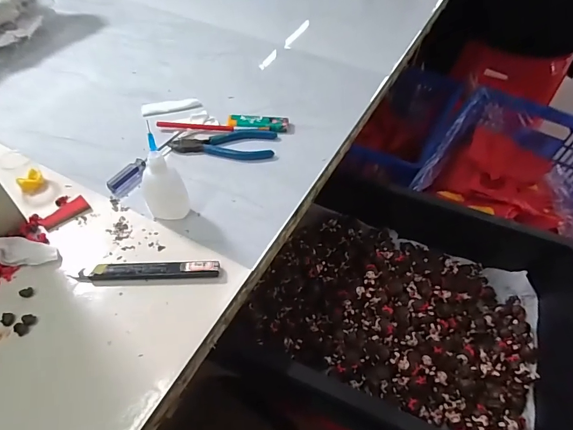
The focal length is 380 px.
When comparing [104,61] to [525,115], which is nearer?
[104,61]

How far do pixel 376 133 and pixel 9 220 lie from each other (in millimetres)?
1122

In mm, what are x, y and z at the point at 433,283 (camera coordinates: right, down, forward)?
(257, 123, 686)

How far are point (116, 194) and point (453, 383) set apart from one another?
0.53 meters

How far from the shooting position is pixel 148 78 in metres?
0.57

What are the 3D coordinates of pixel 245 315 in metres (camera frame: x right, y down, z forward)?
(-0.071, 0.170, 0.634)

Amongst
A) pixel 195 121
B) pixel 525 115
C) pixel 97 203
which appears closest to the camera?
pixel 97 203

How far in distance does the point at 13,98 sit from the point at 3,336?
0.37 metres

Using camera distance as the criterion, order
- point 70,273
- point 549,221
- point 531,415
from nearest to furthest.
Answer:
1. point 70,273
2. point 531,415
3. point 549,221

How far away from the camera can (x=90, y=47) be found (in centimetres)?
61.4

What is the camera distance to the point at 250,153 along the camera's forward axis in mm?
471

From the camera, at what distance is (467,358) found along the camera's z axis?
0.59 metres

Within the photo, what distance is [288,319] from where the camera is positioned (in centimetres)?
62.7

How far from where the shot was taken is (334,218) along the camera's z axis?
78.8cm

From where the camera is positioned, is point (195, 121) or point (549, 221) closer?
point (195, 121)

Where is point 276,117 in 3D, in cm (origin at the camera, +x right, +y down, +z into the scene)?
(-1.4, -12.6, 50.7)

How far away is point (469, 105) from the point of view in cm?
123.4

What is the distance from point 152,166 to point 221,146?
0.451 ft

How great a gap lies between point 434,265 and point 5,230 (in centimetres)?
63.5

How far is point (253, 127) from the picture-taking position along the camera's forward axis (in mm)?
494

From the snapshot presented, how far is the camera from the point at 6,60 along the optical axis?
561 millimetres

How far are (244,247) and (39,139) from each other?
1.039ft
